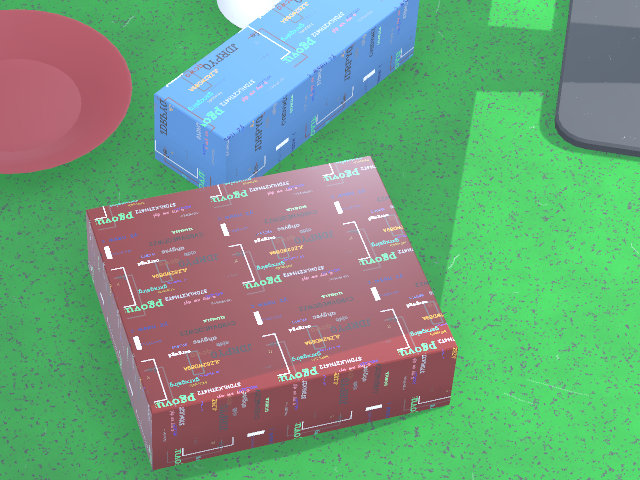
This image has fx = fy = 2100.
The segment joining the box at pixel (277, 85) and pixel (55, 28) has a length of 20 centimeters.
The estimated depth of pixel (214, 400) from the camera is 130 centimeters.
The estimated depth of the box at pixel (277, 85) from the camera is 149 centimeters.
